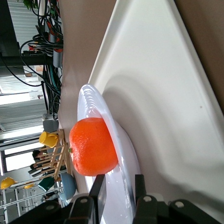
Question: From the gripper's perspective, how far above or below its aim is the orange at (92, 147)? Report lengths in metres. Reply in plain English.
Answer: Should be 0.023 m up.

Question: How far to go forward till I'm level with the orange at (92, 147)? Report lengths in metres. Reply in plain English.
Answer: Around 0.037 m to go.

